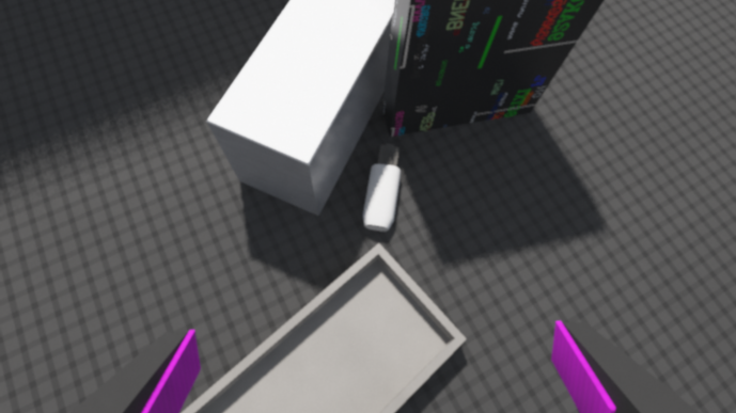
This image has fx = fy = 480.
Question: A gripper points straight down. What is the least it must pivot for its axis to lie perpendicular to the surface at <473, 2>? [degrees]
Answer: 90 deg

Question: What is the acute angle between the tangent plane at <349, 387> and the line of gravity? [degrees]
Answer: 90 deg

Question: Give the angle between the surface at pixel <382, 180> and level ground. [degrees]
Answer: 1 deg

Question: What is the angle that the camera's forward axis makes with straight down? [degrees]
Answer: 20 deg

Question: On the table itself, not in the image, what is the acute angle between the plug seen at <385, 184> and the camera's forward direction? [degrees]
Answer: 4 deg

